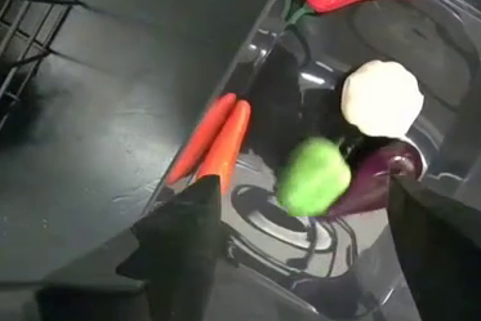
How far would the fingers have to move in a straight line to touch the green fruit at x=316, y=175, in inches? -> 3.3
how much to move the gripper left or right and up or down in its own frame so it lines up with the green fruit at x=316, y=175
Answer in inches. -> right 0.3 and down 1.3
